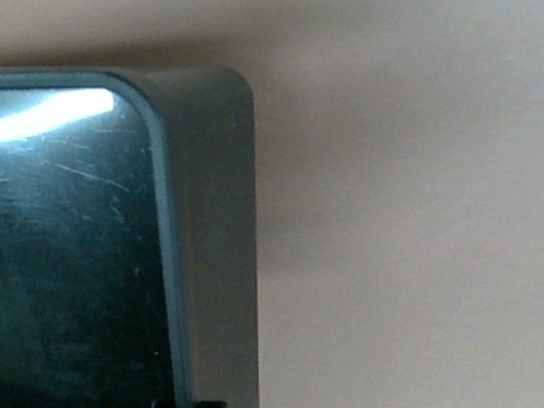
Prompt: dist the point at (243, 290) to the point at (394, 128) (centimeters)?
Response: 12.2

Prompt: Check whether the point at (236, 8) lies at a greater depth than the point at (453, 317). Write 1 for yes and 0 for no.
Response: 0

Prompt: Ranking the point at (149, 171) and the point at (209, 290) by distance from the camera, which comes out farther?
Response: point at (149, 171)

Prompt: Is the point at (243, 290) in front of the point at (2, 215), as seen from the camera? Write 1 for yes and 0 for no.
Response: 1

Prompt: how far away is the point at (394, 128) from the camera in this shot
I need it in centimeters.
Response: 28.6

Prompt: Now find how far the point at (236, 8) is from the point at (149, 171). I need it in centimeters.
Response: 8.9

